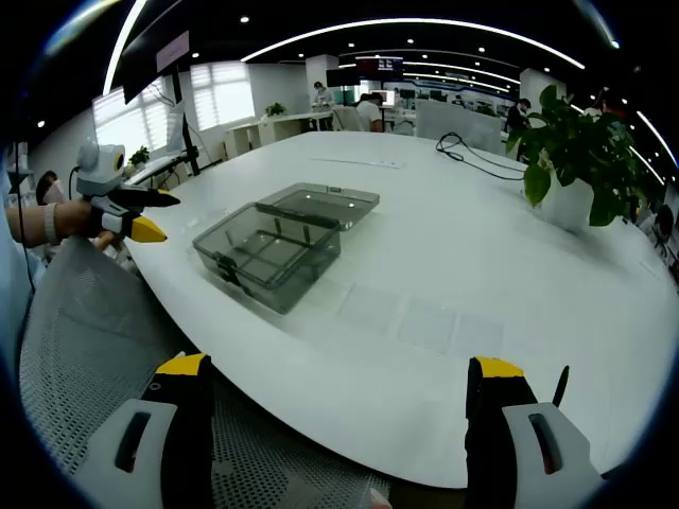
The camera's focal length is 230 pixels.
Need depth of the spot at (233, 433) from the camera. 12.0 centimeters, roughly.
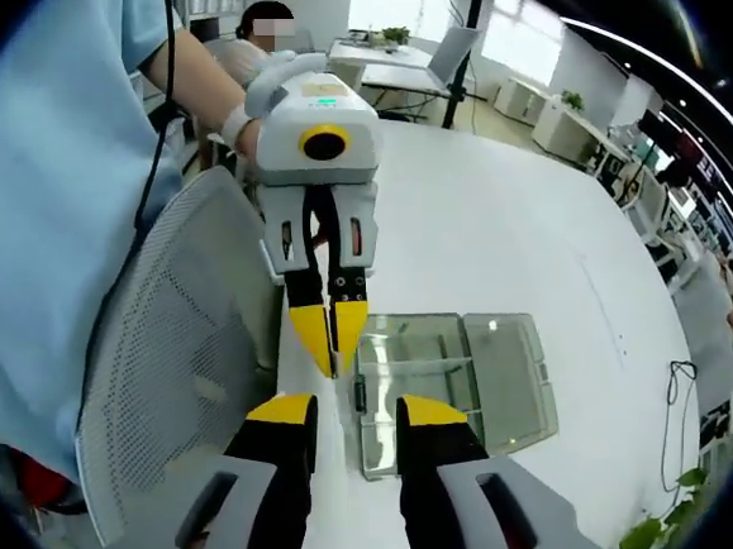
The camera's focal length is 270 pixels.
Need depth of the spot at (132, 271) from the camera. 14.9 centimeters, roughly.
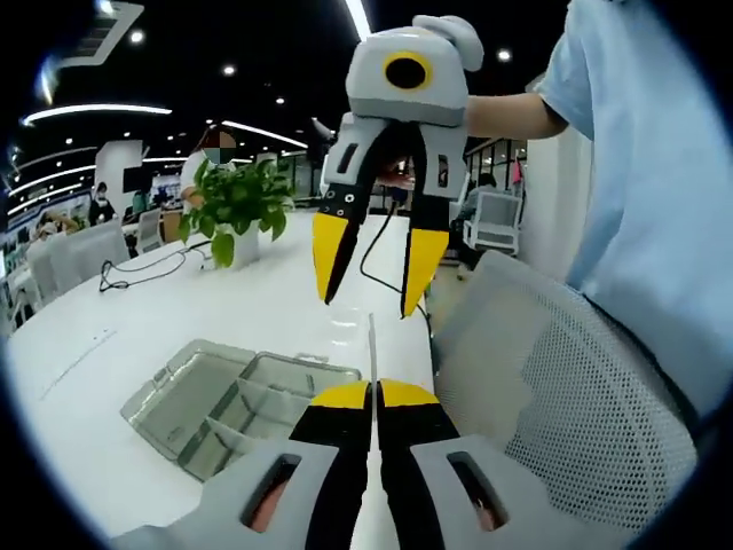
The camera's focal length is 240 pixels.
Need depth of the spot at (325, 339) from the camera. 33.7 centimeters, roughly.
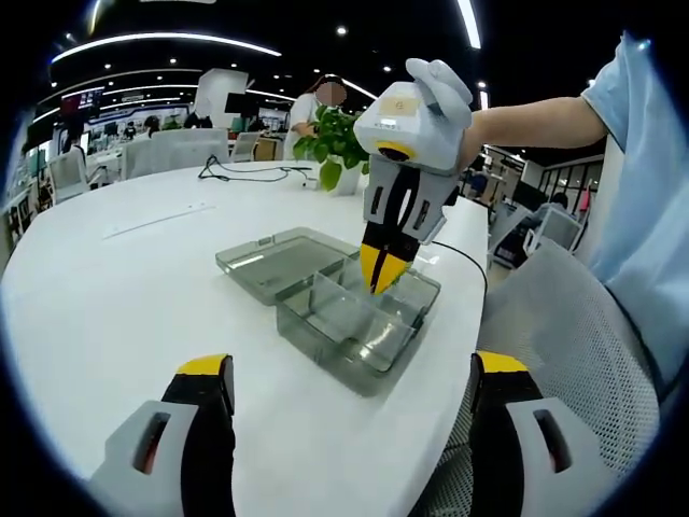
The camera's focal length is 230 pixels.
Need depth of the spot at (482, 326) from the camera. 30.3 centimeters, roughly.
